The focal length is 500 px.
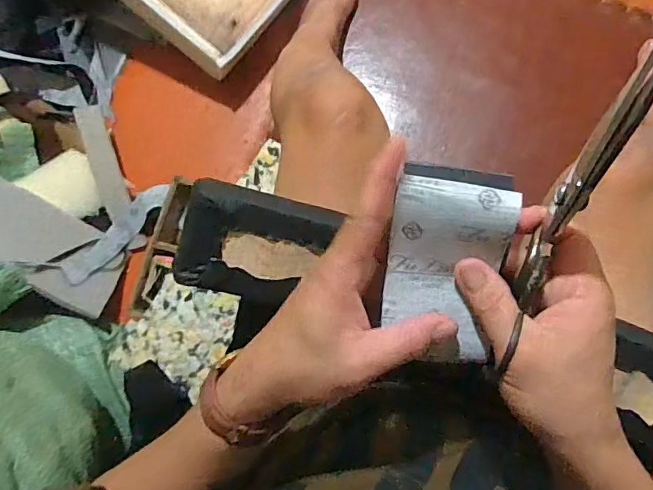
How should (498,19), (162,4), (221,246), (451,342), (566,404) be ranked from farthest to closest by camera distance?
(498,19), (162,4), (221,246), (451,342), (566,404)

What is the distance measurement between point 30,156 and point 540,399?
0.857 metres

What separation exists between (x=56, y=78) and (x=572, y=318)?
0.963m

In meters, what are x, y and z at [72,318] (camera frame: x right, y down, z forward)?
(-0.370, 0.108, 0.786)

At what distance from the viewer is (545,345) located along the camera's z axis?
0.887 feet

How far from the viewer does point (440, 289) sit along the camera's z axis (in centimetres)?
30.9

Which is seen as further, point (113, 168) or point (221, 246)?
point (113, 168)

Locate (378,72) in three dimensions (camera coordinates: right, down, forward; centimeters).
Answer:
(9.3, -29.8, 85.5)

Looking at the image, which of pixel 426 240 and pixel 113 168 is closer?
pixel 426 240

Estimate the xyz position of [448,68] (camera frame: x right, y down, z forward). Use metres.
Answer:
(0.218, -0.312, 0.860)

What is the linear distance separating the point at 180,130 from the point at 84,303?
35.5 centimetres

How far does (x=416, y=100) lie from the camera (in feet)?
2.793

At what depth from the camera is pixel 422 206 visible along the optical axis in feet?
0.921

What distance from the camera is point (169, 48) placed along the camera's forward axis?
0.908 meters

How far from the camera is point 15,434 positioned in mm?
498

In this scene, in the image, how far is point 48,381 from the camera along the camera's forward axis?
559 mm

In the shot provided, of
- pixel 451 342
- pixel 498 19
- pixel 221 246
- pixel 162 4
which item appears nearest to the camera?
pixel 451 342

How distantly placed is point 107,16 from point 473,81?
64.7 cm

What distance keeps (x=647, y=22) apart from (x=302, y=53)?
0.646m

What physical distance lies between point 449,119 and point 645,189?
1.537 feet

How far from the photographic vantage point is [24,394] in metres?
0.533

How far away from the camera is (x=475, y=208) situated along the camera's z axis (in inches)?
10.83

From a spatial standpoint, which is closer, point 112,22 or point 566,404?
point 566,404
